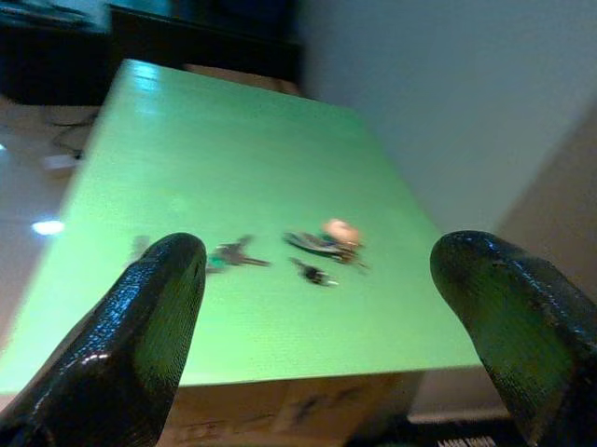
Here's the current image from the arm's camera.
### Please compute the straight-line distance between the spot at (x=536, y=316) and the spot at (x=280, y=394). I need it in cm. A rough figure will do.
35

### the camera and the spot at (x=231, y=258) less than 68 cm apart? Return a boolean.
true

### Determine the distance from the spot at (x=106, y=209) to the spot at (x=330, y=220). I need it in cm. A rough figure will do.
26

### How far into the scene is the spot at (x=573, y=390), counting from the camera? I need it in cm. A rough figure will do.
6

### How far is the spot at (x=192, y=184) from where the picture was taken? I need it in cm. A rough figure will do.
45

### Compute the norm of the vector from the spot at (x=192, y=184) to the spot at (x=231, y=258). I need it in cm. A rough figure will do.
13

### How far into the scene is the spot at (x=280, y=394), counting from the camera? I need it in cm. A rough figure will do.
37

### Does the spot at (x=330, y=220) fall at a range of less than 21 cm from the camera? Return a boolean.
false

